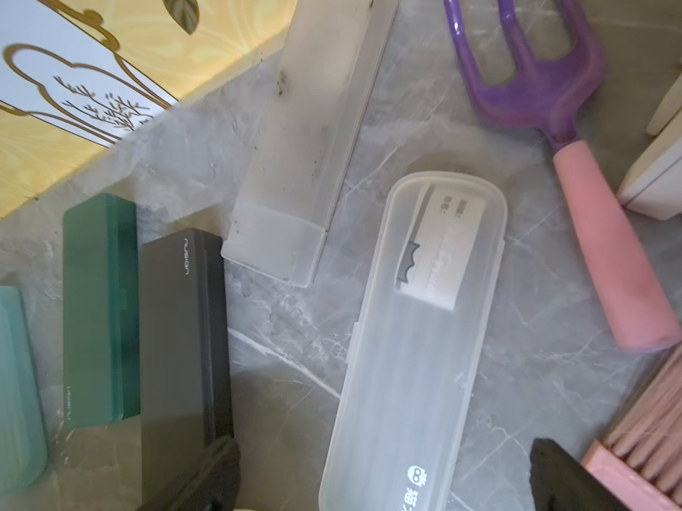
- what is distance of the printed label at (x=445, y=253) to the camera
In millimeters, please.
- 199mm.
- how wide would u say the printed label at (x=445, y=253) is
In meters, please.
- 0.04m.
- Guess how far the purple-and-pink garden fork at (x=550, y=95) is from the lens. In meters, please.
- 0.18m.
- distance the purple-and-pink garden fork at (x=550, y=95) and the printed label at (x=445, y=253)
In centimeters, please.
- 10cm.
